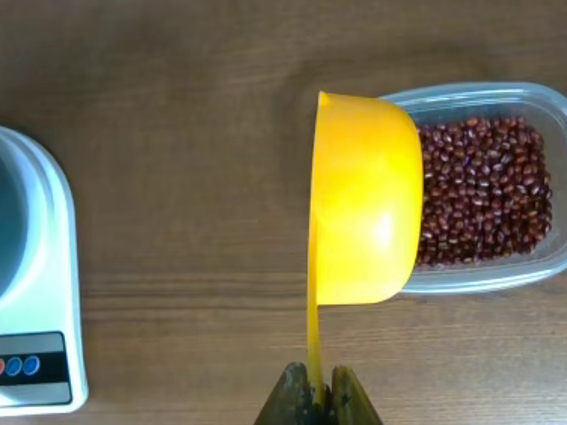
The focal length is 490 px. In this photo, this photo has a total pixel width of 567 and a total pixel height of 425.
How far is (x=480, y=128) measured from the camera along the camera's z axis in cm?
30.9

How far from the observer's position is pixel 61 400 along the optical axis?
0.380 meters

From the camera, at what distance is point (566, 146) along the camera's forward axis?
0.280 m

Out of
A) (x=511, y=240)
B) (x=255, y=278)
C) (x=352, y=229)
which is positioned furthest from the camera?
(x=255, y=278)

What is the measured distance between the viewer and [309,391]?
84 millimetres

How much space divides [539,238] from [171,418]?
11.61 inches

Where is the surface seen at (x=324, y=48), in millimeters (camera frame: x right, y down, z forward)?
(33, -128, 380)

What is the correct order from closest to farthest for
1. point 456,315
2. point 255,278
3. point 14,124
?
point 456,315
point 255,278
point 14,124

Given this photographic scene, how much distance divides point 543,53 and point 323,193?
309mm

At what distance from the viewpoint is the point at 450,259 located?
30.6 cm

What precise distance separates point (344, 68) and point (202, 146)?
12.6 cm

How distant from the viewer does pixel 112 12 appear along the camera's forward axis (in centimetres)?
41.6

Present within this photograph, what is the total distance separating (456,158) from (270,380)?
20.9cm

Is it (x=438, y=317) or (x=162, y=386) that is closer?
(x=438, y=317)

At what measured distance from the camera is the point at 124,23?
41.4 cm

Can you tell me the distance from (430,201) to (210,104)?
0.191 meters

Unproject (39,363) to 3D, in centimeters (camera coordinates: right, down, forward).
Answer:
(-18.1, 11.3, 38.1)

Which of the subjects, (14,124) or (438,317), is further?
(14,124)

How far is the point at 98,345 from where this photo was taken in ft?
1.292

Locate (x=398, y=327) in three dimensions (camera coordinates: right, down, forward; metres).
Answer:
(0.085, 0.084, 0.352)

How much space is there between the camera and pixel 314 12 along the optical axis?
38.4 cm

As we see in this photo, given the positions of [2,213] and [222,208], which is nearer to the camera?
[2,213]

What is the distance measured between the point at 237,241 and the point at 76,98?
18.1 cm
